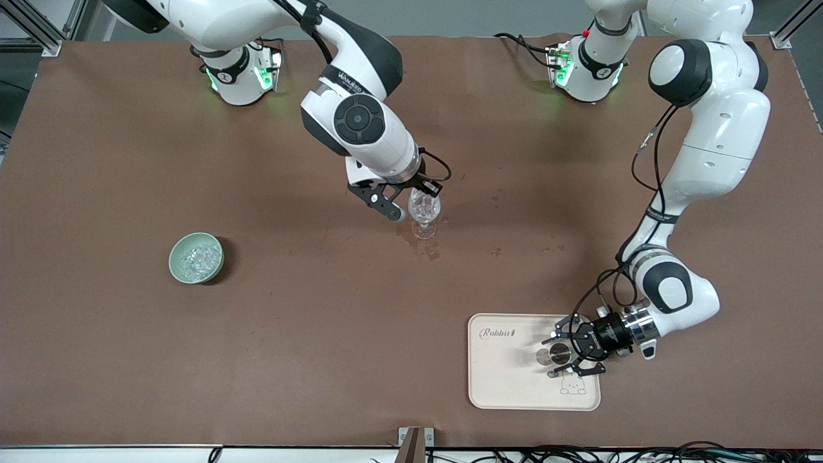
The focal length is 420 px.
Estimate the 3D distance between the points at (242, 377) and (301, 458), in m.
0.233
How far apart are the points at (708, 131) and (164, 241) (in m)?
1.265
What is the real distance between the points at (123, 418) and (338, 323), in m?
0.536
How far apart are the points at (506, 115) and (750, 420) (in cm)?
96.3
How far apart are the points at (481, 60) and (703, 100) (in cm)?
72.8
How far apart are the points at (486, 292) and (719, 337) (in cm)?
56.9
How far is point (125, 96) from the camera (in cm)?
132.0
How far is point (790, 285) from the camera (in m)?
1.064
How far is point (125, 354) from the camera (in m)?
1.045
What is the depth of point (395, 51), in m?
0.619
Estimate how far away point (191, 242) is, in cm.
111.2
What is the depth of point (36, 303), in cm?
108.4
